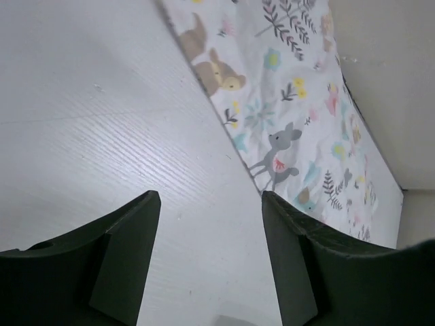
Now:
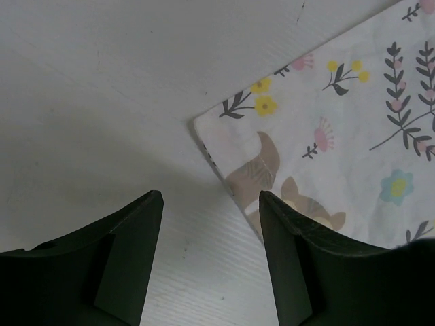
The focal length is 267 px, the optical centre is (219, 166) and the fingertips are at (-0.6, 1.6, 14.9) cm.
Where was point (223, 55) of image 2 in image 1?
out of view
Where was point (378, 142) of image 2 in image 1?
[260, 32]
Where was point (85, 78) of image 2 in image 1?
out of view
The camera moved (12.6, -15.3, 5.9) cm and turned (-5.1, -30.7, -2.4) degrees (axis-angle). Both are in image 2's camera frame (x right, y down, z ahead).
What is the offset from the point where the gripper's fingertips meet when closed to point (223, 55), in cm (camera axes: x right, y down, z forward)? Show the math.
Same point in image 1: out of view, so can't triangulate
Depth by eye ≈ 15.9 cm
Right of the camera = (x − centre x) × depth / focal length = (223 − 219) × 15.9 / 267 = 0.2 cm
Down from the camera = (y − centre y) × depth / focal length = (55 − 166) × 15.9 / 267 = -6.6 cm
From the fingertips = (right, down, depth) − fingertips = (0.2, -6.6, 15.9) − (-0.6, 1.6, 14.9) = (0.8, -8.2, 1.0) cm
Would the fingertips close on that exact spot? no
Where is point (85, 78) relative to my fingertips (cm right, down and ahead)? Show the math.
Same point in image 1: out of view, so can't triangulate
Depth by eye ≈ 14.6 cm
Right of the camera = (x − centre x) × depth / focal length = (85 − 219) × 14.6 / 267 = -7.3 cm
Down from the camera = (y − centre y) × depth / focal length = (78 − 166) × 14.6 / 267 = -4.8 cm
From the fingertips = (right, down, depth) − fingertips = (-7.3, -4.8, 14.6) − (-0.6, 1.6, 14.9) = (-6.7, -6.4, -0.3) cm
Would the fingertips close on that exact spot? no
